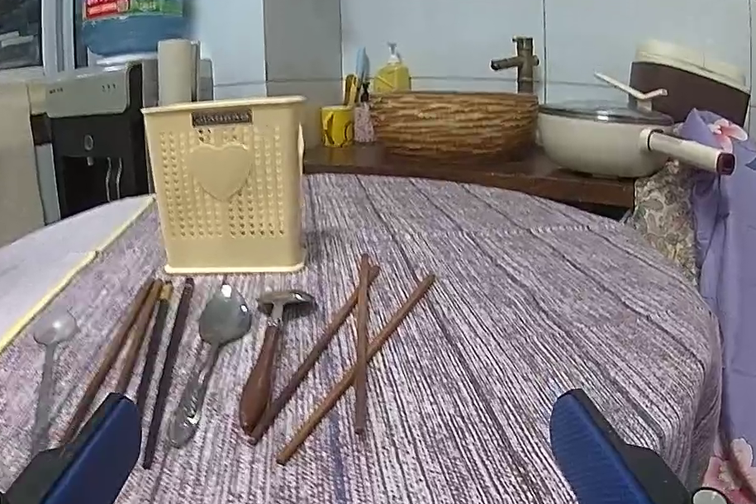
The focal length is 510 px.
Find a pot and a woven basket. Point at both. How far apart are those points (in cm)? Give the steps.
Pot: at (597, 140), depth ≈ 79.5 cm
Woven basket: at (418, 125), depth ≈ 97.3 cm
Offset across the image ≈ 30.1 cm
Depth offset = 97.3 - 79.5 = 17.8 cm
Total distance = √(offset across the image² + depth offset²) = √(30.1² + 17.8²) = 35.0 cm
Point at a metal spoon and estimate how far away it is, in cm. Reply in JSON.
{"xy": [225, 318], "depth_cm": 34.0}
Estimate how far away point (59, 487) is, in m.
0.071
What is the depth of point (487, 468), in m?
0.212
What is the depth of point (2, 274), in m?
0.455
